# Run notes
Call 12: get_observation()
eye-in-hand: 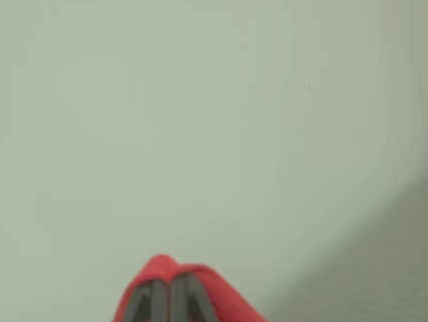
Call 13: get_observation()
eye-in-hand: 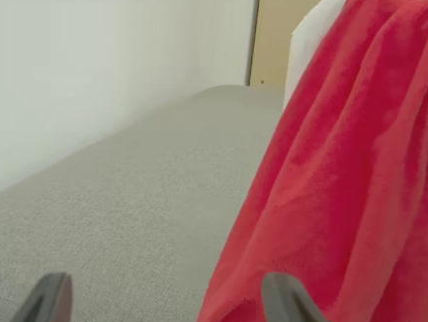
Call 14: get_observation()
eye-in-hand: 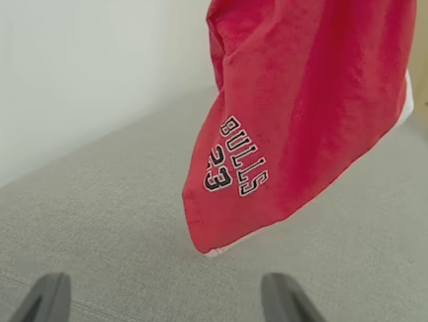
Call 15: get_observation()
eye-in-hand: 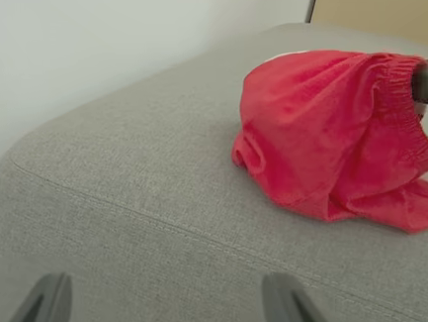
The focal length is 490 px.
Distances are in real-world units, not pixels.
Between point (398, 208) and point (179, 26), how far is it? 660mm
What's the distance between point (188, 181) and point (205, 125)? 105mm
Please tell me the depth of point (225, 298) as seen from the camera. 370mm
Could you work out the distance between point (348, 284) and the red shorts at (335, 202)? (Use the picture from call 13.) 42mm
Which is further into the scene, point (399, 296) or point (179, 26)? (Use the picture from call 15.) point (179, 26)
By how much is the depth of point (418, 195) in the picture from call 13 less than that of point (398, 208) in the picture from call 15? 143mm
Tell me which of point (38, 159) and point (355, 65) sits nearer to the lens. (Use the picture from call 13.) point (355, 65)
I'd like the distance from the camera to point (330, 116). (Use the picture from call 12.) 910mm
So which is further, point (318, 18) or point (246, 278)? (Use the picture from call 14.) point (246, 278)
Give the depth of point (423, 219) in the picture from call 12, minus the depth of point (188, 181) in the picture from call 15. 398mm
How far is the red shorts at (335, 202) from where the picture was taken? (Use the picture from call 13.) 249mm
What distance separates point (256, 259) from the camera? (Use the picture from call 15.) 371mm
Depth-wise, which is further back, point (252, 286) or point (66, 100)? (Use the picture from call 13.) point (66, 100)
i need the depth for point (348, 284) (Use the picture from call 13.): 231mm
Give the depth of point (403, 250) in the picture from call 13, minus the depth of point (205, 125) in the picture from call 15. -265mm
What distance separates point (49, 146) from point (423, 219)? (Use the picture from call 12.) 607mm
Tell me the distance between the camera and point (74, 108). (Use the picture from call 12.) 566mm
